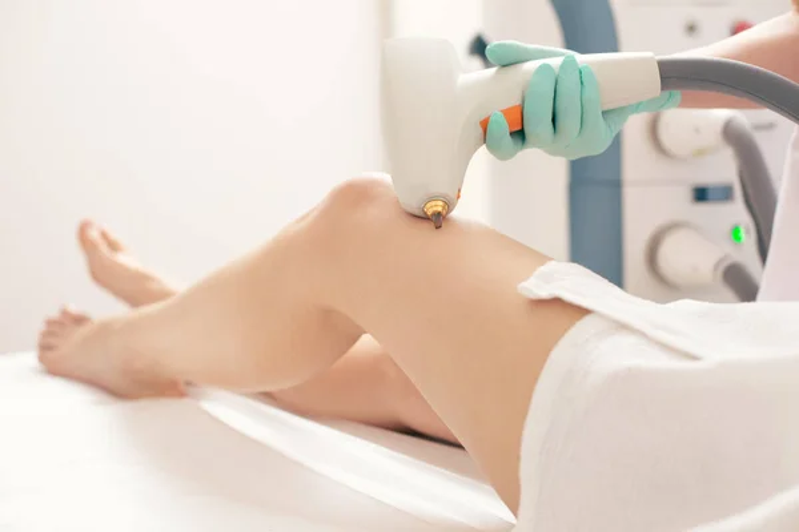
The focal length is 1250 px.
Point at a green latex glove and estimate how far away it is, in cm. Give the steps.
Location: (561, 108)
Opposite edges: (492, 115), (677, 105)
Apparent size = sqrt((677 - 492)**2 + (115 - 105)**2) = 185 px
Actual size ~ 15.0 cm
Distance = focal length * actual size / apparent size = 1250 * 15.0 / 185 = 101.4 cm
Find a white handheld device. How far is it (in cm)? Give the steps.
Location: (464, 111)
Opposite edges: (386, 137), (653, 57)
Apparent size = sqrt((653 - 386)**2 + (137 - 57)**2) = 279 px
Actual size ~ 21.9 cm
Distance = focal length * actual size / apparent size = 1250 * 21.9 / 279 = 98.1 cm
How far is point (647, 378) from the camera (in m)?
0.82
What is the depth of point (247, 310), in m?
1.13
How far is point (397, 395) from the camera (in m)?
1.28
